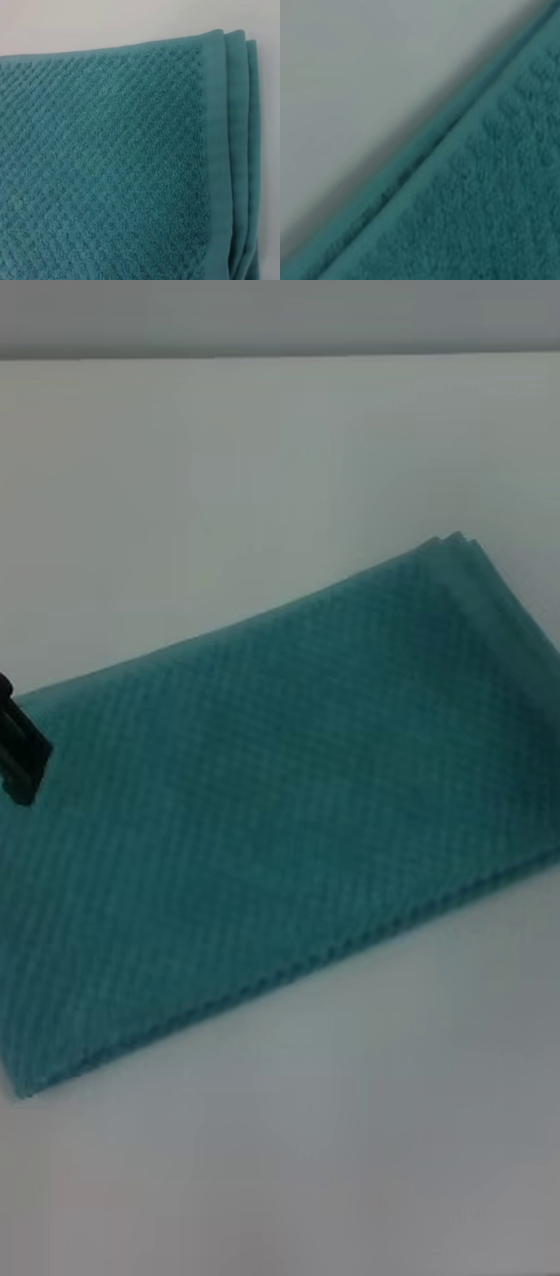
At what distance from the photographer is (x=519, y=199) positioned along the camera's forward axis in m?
0.25

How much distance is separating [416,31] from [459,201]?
0.175 feet

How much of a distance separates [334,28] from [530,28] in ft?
0.20

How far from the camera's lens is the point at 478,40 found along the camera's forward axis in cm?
25.0

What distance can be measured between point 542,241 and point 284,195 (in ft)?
0.26

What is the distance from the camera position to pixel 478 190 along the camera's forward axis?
248 millimetres

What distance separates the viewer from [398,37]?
0.808 ft

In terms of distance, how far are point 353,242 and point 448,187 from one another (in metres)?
0.03

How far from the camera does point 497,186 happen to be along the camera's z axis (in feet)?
0.82

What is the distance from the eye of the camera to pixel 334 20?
0.24m

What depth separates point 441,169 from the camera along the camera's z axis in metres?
0.25

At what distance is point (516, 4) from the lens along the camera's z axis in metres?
0.25

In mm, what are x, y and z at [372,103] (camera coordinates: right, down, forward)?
(-14, -11, 244)

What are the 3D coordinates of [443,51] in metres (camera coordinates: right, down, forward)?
(0.007, -0.027, 0.248)

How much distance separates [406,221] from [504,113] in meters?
0.04

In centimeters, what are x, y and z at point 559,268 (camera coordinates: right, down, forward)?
(4.3, 4.0, 25.0)

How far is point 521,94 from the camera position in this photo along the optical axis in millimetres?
251
